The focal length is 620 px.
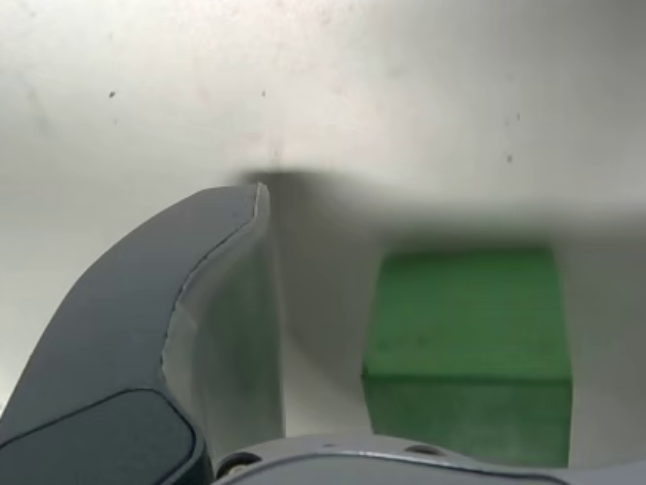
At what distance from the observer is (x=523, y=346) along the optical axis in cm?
12.7

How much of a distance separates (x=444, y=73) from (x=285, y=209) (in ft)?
0.168

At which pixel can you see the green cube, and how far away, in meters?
[468, 343], 0.130 meters

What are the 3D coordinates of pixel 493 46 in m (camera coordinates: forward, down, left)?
(0.124, -0.038, -0.033)

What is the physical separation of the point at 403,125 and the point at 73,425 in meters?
0.095

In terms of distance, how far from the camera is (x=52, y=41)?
138mm

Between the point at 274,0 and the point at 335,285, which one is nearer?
the point at 274,0

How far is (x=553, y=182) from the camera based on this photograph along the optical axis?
5.51 inches

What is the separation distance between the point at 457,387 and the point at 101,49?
4.22 inches

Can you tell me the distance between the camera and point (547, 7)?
11.9 cm

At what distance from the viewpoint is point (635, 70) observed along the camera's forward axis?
123 millimetres

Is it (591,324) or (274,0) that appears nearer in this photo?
(274,0)

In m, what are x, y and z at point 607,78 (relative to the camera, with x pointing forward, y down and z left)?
(0.125, -0.032, -0.055)

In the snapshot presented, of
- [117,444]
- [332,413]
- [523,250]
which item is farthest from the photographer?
[332,413]

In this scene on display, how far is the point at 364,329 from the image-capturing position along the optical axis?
177 millimetres

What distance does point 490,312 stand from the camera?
136 millimetres

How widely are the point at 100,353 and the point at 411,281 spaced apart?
0.283 feet

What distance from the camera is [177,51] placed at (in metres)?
0.135
